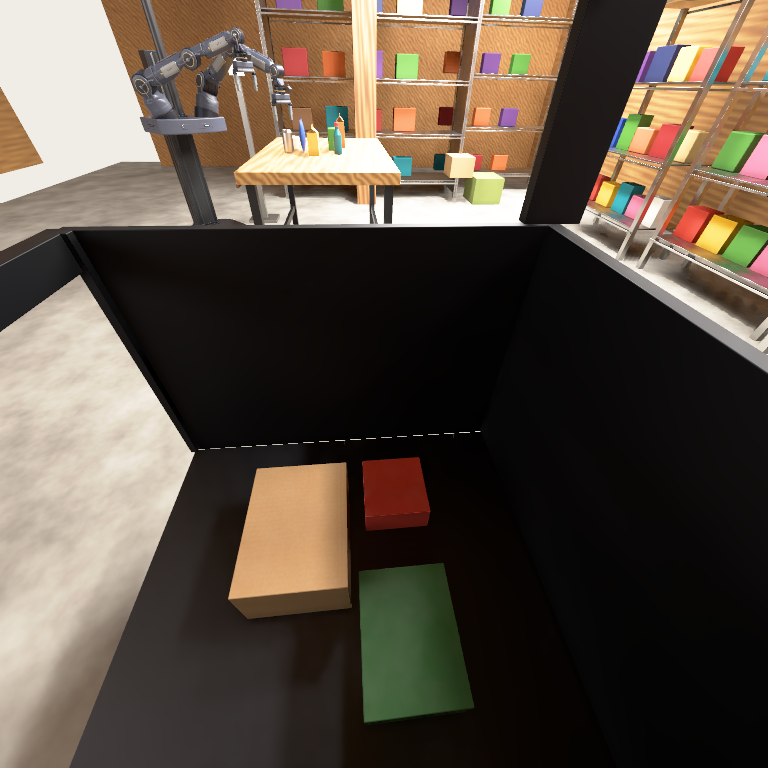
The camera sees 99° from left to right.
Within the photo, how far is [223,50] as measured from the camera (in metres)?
1.89

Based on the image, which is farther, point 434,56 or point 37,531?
point 434,56

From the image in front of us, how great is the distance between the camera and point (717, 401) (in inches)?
14.54

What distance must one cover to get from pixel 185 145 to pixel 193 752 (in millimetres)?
3230

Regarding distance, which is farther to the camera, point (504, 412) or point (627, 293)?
point (504, 412)

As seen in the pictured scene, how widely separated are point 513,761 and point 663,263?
150.15 inches

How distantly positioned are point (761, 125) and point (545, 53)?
4.24 metres

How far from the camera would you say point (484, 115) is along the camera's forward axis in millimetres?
4602

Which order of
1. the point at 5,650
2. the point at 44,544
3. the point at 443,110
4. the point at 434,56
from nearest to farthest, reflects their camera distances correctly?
the point at 5,650
the point at 44,544
the point at 443,110
the point at 434,56

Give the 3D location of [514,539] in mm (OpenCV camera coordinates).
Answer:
(330, 394, 828)

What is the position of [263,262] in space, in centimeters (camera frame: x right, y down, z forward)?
(-24.3, -24.5, 65.8)

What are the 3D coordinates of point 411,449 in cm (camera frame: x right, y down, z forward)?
(8.6, 20.6, 102.8)

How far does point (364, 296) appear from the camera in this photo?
2.393ft

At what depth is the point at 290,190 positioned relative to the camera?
3.13m

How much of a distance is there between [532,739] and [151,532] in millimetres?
1203

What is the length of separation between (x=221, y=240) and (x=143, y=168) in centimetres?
740.2

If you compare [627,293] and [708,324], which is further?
[627,293]

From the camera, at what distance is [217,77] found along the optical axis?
84.43 inches

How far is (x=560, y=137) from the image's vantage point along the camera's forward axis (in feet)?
1.87

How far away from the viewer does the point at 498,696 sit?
2.013 ft

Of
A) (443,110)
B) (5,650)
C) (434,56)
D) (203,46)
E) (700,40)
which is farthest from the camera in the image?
(434,56)

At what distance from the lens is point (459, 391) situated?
3.155ft

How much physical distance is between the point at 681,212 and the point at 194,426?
16.407 feet
